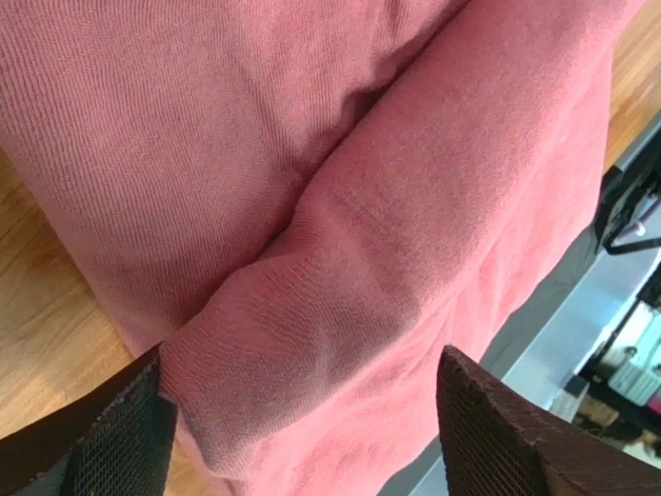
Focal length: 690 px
Measured in 3D, the distance from the spot at pixel [41, 323] to the spot at pixel [289, 399] is 5 centimeters.
The distance from the camera to the spot at pixel [537, 13] is 17 centimeters.
From the camera's viewpoint, the closer of the spot at pixel [476, 70] and the spot at pixel [289, 399] is the spot at pixel [289, 399].
